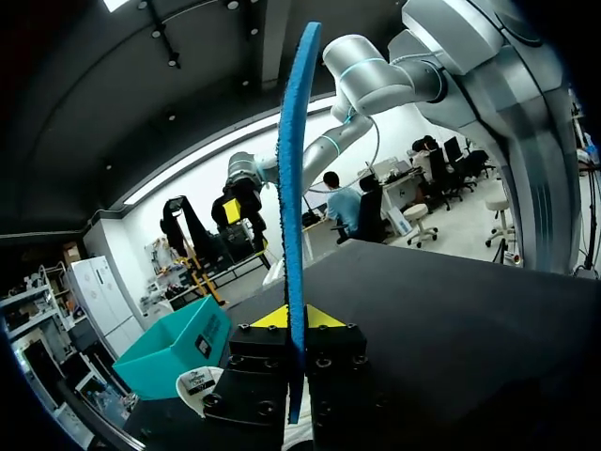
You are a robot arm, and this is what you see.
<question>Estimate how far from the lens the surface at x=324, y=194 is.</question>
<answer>3.15 m</answer>
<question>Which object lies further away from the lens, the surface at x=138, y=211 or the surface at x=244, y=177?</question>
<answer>the surface at x=138, y=211</answer>
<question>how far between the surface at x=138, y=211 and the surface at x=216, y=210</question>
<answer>3.68 m</answer>
